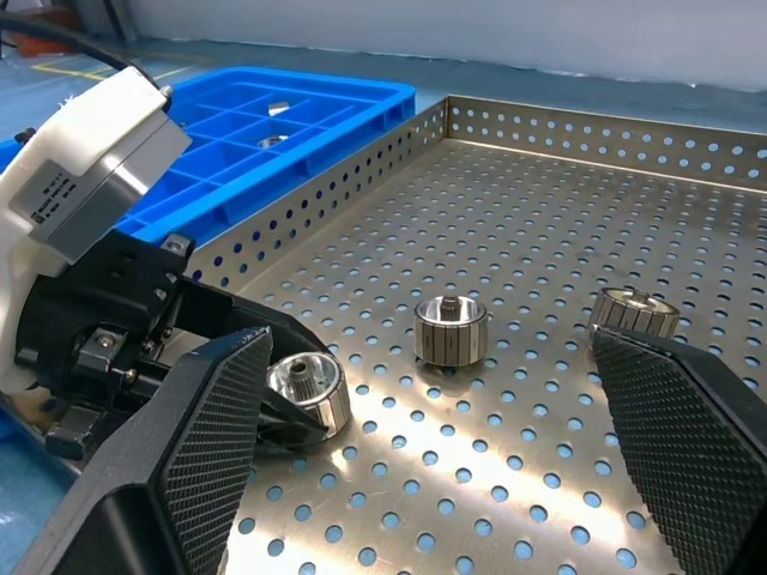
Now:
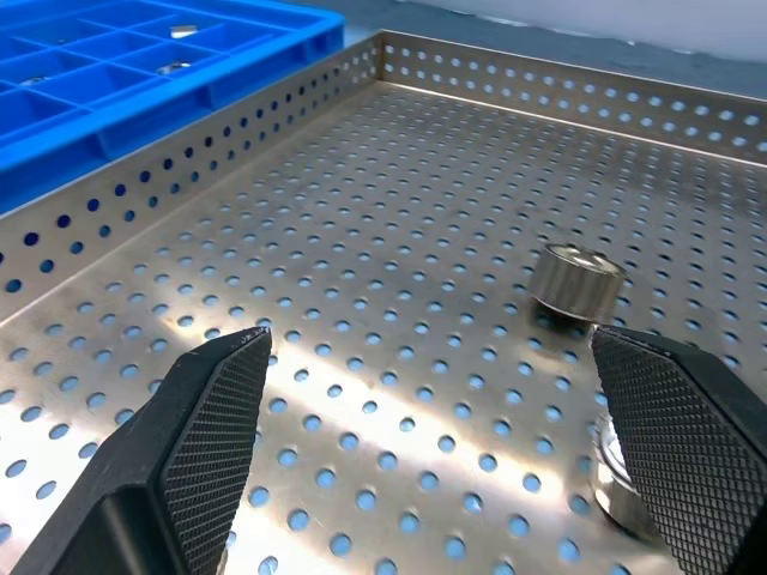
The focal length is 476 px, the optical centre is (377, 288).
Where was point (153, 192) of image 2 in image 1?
[262, 248]
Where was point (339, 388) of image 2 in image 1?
[421, 413]
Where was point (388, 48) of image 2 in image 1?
[455, 110]
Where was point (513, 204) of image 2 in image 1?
[573, 249]
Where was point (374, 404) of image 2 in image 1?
[451, 427]
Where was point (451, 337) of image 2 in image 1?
[517, 370]
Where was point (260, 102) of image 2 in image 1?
[346, 167]
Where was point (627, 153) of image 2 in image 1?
[687, 197]
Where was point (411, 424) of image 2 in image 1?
[484, 445]
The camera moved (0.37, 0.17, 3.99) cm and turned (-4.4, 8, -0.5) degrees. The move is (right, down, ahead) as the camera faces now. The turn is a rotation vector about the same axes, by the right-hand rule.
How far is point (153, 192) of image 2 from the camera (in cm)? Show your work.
Same point in image 1: (262, 248)
Lens distortion: small
Without the rotation = (262, 248) rotated by (4.4, -8, 0.5) degrees = (188, 207)
Shift in x = 188 − 153 = 35 px
Pixels from centre = 188 − 377 = -189 px
Depth = (focal length × move right − pixels from centre × move ahead) / shift = (476 × 0.37 − (-189) × 3.99) / 35 = (176.12 − (-754.11)) / 35 = 930.23 / 35 = 26.6 cm
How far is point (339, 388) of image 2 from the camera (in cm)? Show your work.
Same point in image 1: (421, 413)
Lens distortion: small
Without the rotation = (421, 413) rotated by (4.4, -8, 0.5) degrees = (353, 374)
Shift in x = 353 − 339 = 14 px
Pixels from centre = 353 − 377 = -24 px
Depth = (focal length × move right − pixels from centre × move ahead) / shift = (476 × 0.37 − (-24) × 3.99) / 14 = (176.12 − (-95.76)) / 14 = 271.88 / 14 = 19.4 cm
